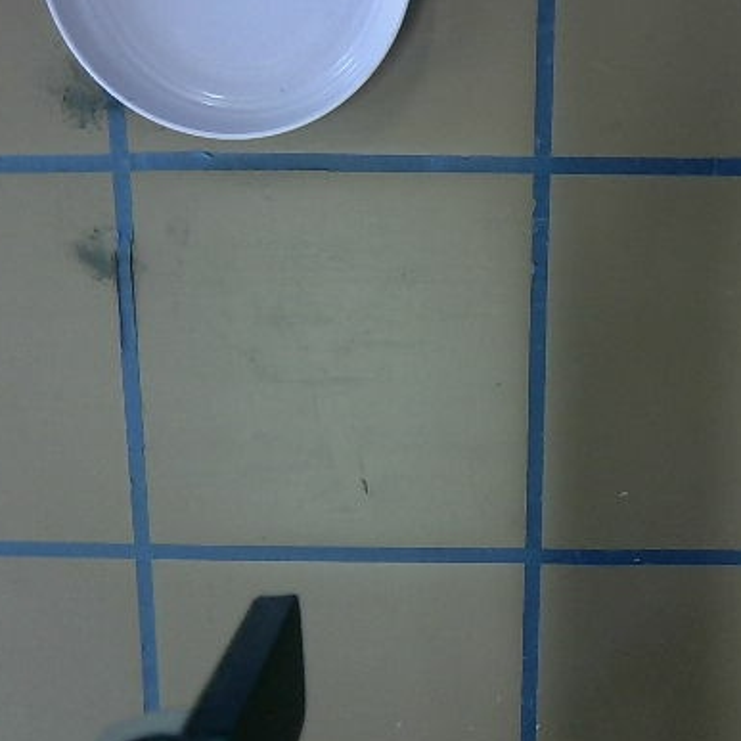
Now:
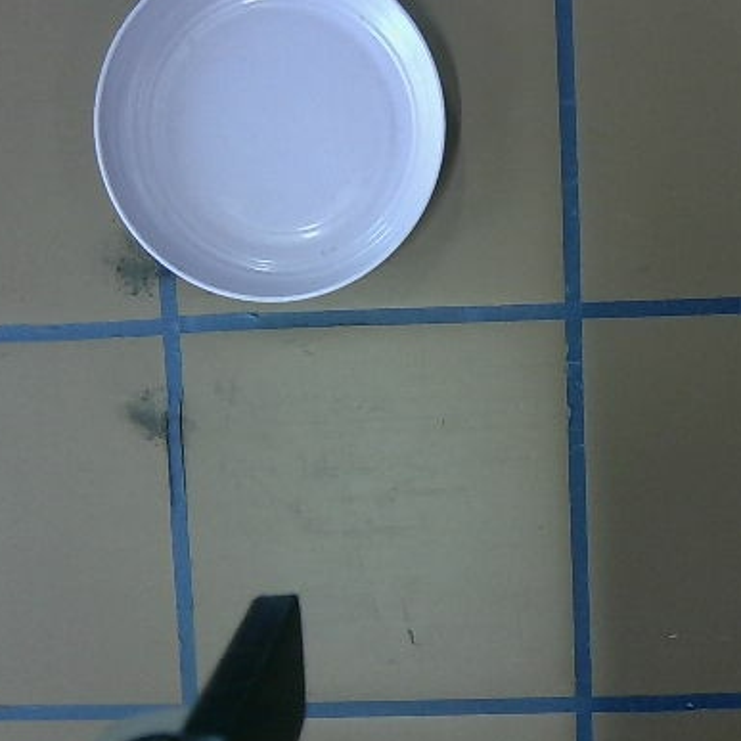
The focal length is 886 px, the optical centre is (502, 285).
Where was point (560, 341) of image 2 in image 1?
[527, 196]
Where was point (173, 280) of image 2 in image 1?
[123, 113]
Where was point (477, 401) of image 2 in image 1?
[440, 254]
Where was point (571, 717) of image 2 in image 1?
[520, 567]
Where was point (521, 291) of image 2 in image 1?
[490, 142]
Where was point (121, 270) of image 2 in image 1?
[67, 100]
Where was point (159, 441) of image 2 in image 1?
[109, 282]
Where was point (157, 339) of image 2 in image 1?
[107, 176]
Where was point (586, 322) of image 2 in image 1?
[555, 178]
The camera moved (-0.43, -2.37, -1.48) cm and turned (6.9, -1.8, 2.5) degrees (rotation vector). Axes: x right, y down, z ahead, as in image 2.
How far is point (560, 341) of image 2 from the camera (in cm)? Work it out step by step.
Match in image 1: (527, 196)
Lens distortion: small
Without the rotation = (527, 196) rotated by (-6.9, 1.8, -2.5) degrees = (553, 301)
Parallax in y = 301 - 341 = -40 px
Pixels from centre = 301 - 285 = 16 px
Depth = (focal length * move down - pixels from centre * move ahead) / parallax = (886 * (-2.37) - 16 * (-1.48)) / (-40) = (-2099.82 - (-23.68)) / (-40) = -2076.14 / (-40) = 51.9 cm
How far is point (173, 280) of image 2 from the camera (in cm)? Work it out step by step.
Match in image 1: (123, 113)
Lens distortion: small
Without the rotation = (123, 113) rotated by (-6.9, 1.8, -2.5) degrees = (156, 239)
Parallax in y = 239 - 280 = -41 px
Pixels from centre = 239 - 285 = -46 px
Depth = (focal length * move down - pixels from centre * move ahead) / parallax = (886 * (-2.37) - (-46) * (-1.48)) / (-41) = (-2099.82 - 68.08) / (-41) = -2167.9 / (-41) = 52.9 cm
